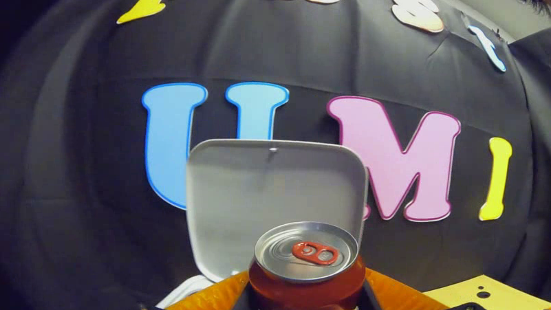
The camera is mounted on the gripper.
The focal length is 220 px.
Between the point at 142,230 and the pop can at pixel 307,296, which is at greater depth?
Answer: The point at 142,230.
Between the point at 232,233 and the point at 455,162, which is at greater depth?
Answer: The point at 455,162.
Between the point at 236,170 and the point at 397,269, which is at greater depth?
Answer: The point at 397,269.
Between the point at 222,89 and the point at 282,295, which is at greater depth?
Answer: The point at 222,89.
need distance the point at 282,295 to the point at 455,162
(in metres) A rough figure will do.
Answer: 0.58 m.
